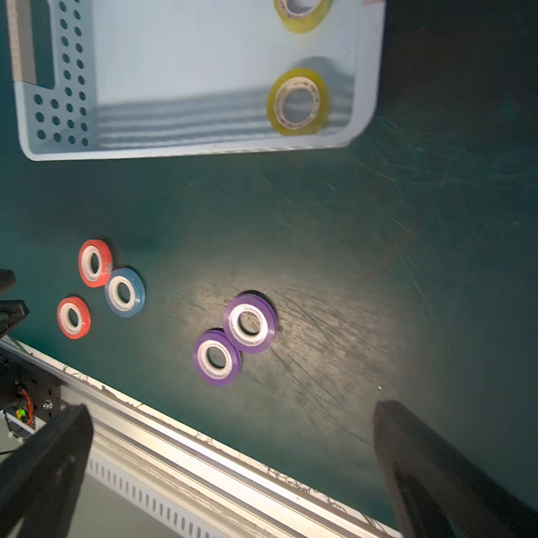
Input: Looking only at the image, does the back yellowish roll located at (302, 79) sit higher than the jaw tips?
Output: Yes.
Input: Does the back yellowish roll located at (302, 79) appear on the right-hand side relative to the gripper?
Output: yes
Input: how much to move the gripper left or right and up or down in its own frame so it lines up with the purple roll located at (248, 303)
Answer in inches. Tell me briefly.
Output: You'd move 0.8 inches right and 3.0 inches down.
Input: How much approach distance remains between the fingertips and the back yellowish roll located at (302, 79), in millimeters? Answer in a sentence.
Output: Looking down the gripper's axis, the fingertips are behind the back yellowish roll located at (302, 79) by 203 millimeters.
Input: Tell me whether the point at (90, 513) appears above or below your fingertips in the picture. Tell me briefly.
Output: In the picture, the point at (90, 513) is below the fingertips.
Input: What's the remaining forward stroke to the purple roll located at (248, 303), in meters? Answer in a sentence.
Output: The approach depth from the fingertips to the purple roll located at (248, 303) is about 0.179 meters.
